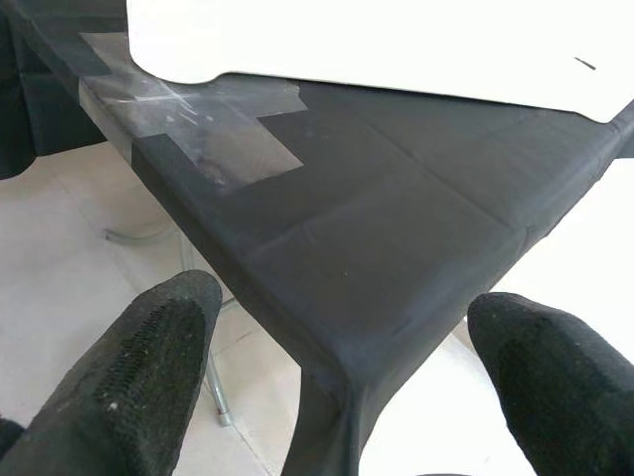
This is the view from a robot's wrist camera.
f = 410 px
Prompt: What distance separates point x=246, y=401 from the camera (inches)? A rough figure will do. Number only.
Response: 32

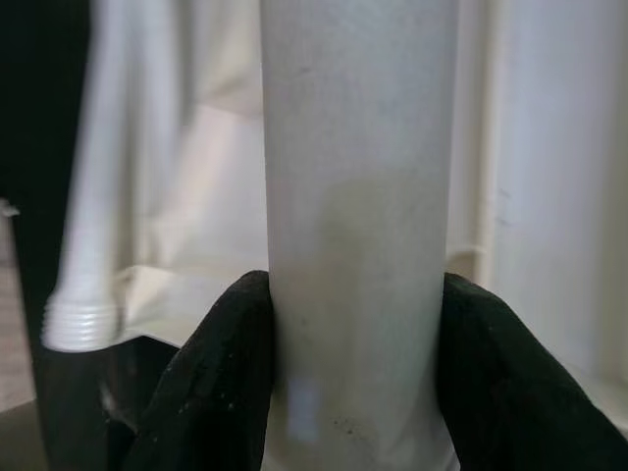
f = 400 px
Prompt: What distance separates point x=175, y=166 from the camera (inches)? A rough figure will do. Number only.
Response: 10

